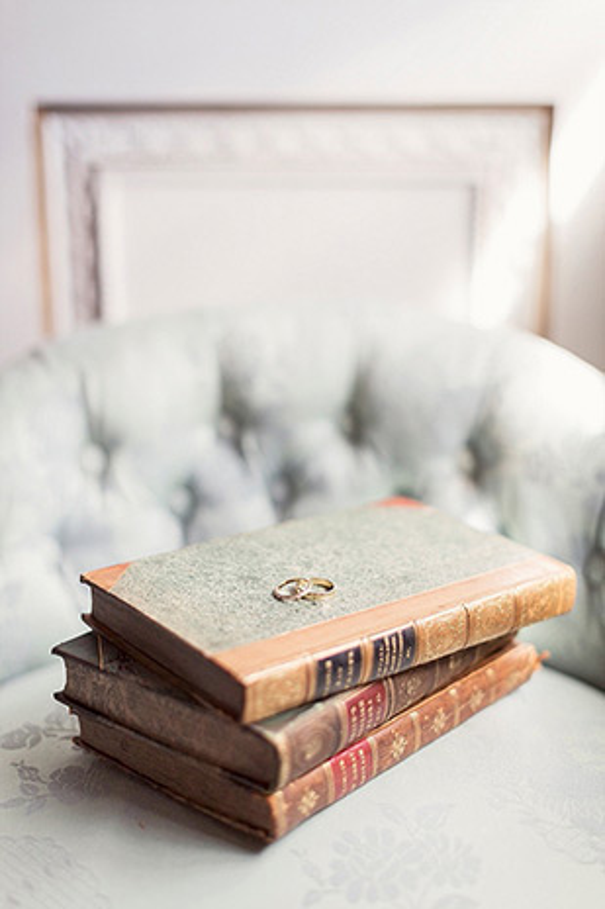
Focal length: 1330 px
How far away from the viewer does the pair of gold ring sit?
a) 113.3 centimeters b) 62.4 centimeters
b) 62.4 centimeters
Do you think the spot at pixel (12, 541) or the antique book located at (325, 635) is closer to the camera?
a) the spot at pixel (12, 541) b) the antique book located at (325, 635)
b) the antique book located at (325, 635)
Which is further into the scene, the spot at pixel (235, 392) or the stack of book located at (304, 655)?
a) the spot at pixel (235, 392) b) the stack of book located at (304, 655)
a) the spot at pixel (235, 392)
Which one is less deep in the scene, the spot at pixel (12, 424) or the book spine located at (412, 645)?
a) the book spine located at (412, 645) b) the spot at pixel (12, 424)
a) the book spine located at (412, 645)
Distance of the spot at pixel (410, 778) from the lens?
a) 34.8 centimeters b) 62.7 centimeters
b) 62.7 centimeters
